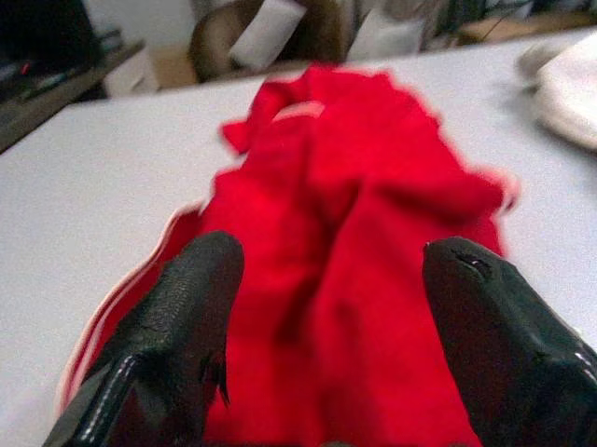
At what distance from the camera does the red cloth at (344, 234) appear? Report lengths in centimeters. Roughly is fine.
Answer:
Its depth is about 17 cm.
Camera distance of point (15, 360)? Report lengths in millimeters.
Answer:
Depth: 216 mm.
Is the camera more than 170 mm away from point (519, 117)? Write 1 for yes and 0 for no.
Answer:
1
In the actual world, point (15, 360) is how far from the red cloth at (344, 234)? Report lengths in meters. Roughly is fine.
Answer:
I get 0.20 m.
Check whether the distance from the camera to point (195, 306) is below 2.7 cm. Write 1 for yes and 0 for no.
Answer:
0
